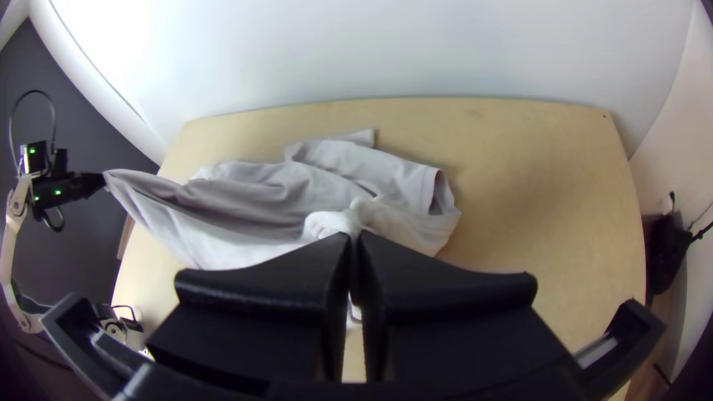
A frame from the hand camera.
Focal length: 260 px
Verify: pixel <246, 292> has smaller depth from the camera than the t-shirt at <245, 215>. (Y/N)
Y
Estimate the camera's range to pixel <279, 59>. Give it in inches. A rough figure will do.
It's 20 inches away.
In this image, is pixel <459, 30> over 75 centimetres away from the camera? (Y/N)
N
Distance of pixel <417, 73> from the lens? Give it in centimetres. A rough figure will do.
46 centimetres or so.
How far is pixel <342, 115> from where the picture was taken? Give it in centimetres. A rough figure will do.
It's about 51 centimetres away.
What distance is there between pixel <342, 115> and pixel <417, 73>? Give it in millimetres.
That's roughly 172 millimetres.
